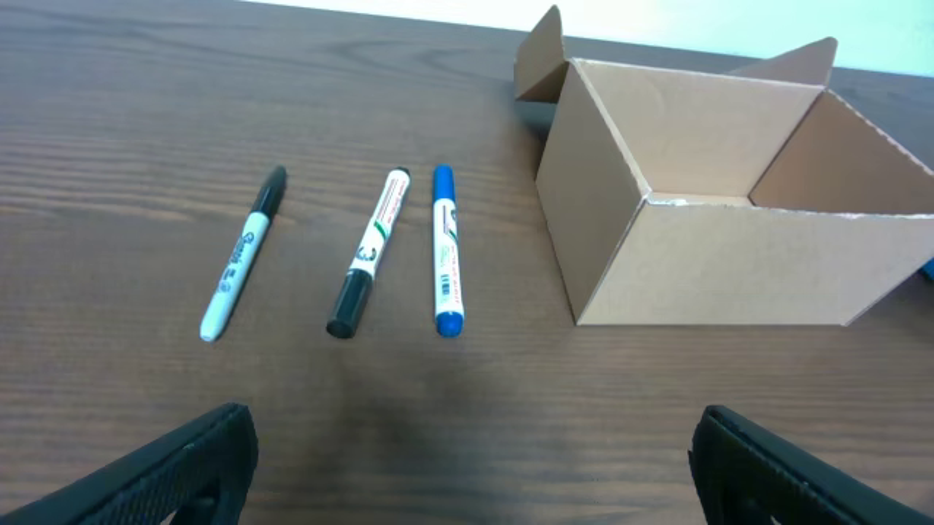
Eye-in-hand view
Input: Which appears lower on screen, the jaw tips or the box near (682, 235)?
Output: The jaw tips.
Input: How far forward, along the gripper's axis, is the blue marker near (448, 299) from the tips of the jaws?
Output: 6.1in.
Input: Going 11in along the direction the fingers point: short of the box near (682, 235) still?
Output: No.
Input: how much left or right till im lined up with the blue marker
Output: 0.4in to the left.
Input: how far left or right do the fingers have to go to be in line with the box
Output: 3.9in to the right.
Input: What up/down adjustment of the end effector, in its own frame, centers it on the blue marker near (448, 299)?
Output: 2.4in down.
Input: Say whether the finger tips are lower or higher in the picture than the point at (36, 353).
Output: Lower.
